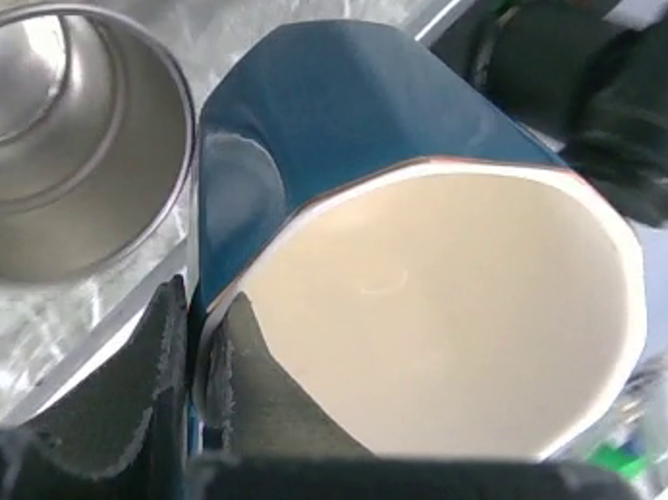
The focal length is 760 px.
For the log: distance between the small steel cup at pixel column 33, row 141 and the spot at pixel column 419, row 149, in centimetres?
About 17.9 centimetres, straight-line.
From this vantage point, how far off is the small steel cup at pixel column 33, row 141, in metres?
Approximately 0.253 metres.
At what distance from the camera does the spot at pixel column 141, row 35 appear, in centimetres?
17.9 centimetres.
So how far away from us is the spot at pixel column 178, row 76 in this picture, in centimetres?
It's about 19.0 centimetres away.
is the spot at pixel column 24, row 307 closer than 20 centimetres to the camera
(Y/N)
N
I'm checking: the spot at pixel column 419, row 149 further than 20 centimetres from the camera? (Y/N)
N
